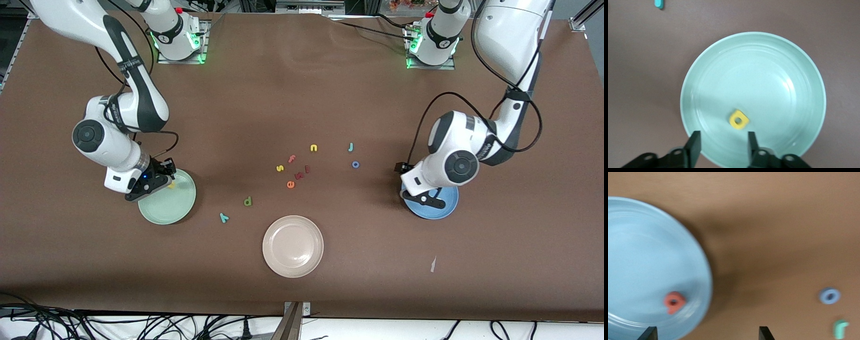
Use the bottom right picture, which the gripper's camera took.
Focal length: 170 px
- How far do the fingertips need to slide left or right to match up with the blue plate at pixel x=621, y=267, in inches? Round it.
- About 5in to the left.
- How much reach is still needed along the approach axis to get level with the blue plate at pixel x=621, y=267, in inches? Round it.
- Around 2in forward.
